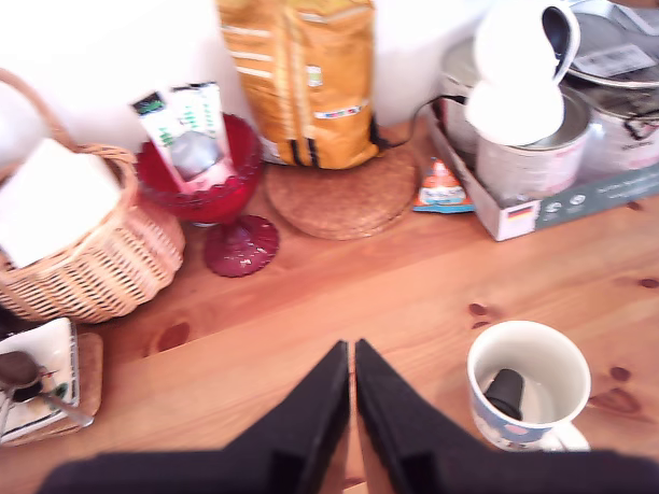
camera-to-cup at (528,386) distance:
43.0 centimetres
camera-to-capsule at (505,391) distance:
41.2 centimetres
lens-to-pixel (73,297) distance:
50.4 centimetres
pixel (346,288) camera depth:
55.2 centimetres
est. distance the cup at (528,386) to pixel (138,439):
36.8 centimetres
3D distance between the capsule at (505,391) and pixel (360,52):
35.4 centimetres
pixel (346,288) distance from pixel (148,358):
23.0 centimetres
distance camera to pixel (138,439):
47.9 centimetres
